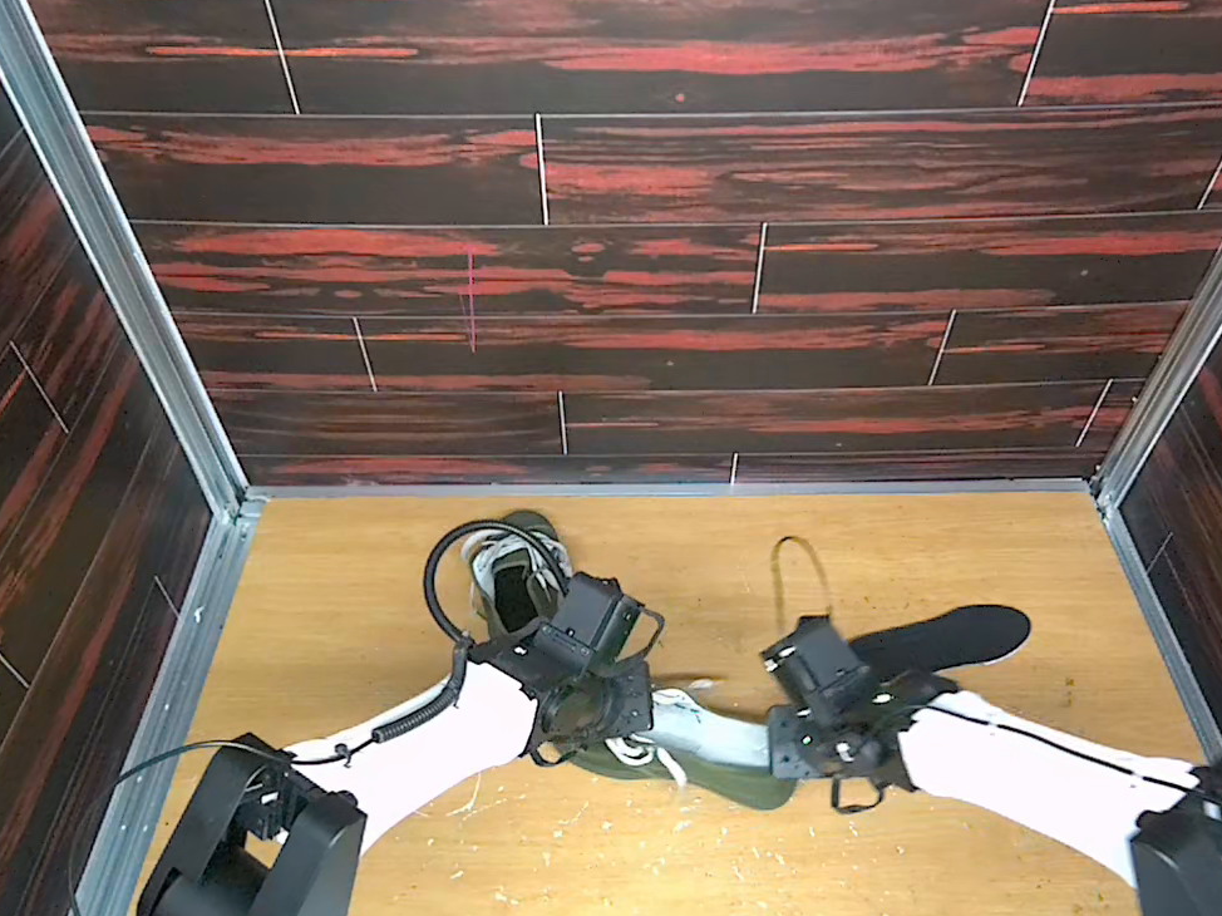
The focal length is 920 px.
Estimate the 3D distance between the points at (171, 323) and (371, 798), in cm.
79.3
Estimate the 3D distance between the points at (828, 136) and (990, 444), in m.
0.48
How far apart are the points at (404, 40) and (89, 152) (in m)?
0.35
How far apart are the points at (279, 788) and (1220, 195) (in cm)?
104.3
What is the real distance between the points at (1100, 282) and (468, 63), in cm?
70.3
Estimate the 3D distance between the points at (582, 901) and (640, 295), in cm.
63.6
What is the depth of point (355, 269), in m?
0.99
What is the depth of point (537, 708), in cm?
64.0
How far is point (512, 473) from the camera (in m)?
1.25
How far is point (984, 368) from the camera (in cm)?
109.8
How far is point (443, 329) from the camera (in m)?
1.05
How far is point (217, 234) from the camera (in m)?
0.97
